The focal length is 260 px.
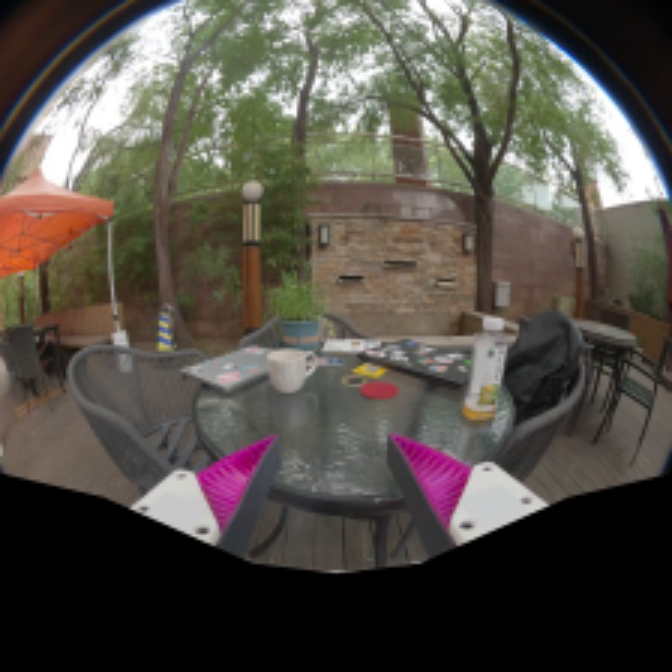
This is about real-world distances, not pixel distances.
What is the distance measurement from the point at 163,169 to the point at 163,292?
5.538ft

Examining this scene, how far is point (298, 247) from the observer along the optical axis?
3173 mm

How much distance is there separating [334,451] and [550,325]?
0.756 metres

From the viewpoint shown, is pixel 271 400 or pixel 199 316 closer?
pixel 271 400

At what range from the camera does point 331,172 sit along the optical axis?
327.2cm

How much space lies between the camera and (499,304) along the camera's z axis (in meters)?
3.874

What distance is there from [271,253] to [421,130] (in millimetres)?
3205

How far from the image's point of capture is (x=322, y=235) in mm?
3421

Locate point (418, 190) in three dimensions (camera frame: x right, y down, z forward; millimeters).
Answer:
(1219, -2167, 3384)

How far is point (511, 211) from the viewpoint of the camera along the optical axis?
3461 millimetres

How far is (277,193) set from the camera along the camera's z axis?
9.119 ft

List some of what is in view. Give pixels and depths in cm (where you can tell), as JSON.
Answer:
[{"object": "small white cup", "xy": [289, 370], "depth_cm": 56.8}, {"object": "round glass-topped patio table", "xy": [337, 439]}, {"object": "light cap", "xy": [493, 325], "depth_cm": 42.0}]

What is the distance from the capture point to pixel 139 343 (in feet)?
11.135

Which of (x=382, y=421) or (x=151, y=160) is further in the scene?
(x=151, y=160)

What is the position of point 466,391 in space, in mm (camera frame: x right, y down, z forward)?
(313, 138, 572)

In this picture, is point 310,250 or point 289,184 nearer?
point 289,184

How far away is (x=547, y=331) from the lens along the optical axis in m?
0.630

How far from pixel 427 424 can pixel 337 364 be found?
0.387m
